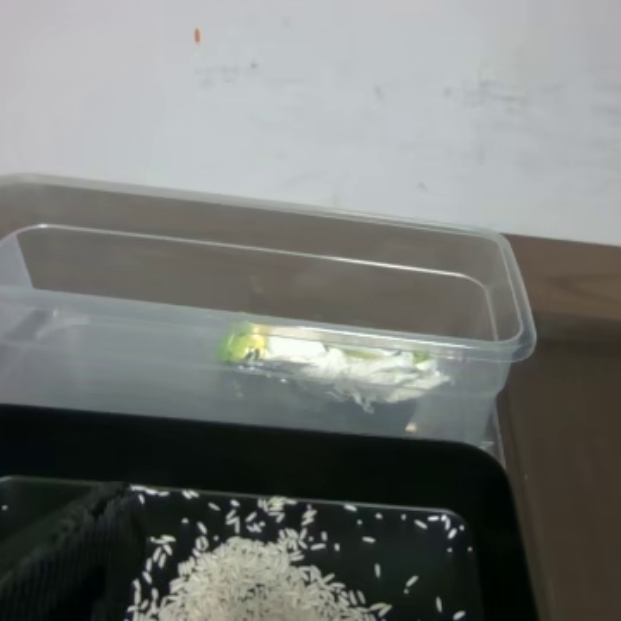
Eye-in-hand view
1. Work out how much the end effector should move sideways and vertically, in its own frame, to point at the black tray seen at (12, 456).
Left by 18.8 centimeters / down by 11.5 centimeters.
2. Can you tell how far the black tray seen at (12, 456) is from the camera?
About 27.7 centimeters.
